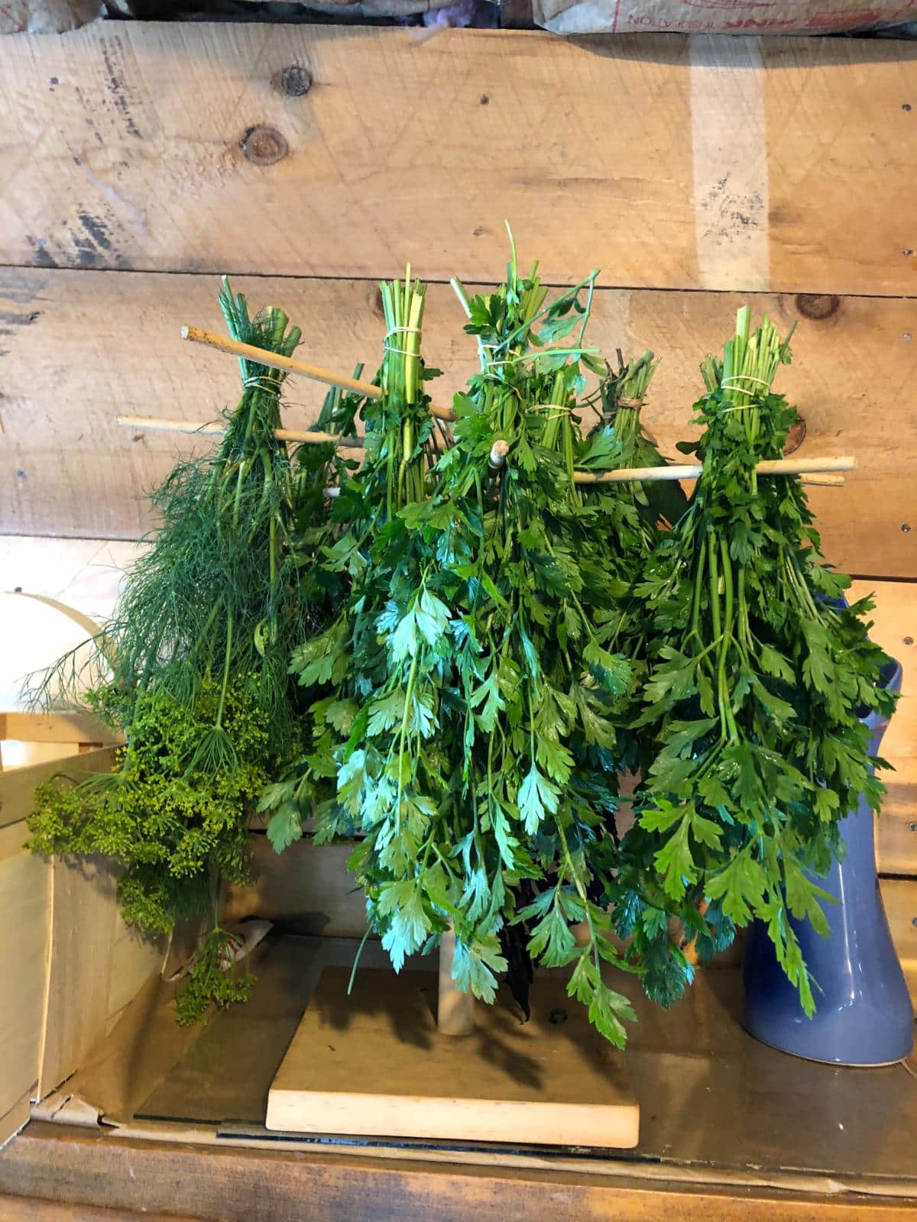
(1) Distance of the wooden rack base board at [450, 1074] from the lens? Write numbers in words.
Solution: Twenty-three inches.
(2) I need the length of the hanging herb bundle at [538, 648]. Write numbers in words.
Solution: Sixteen inches.
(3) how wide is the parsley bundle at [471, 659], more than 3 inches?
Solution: Yes.
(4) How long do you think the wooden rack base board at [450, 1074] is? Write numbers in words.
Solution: Seven inches.
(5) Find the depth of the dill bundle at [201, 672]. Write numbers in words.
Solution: Twenty-four inches.
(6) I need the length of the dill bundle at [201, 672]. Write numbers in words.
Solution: Sixteen inches.
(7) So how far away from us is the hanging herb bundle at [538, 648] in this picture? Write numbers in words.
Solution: Twenty-two inches.
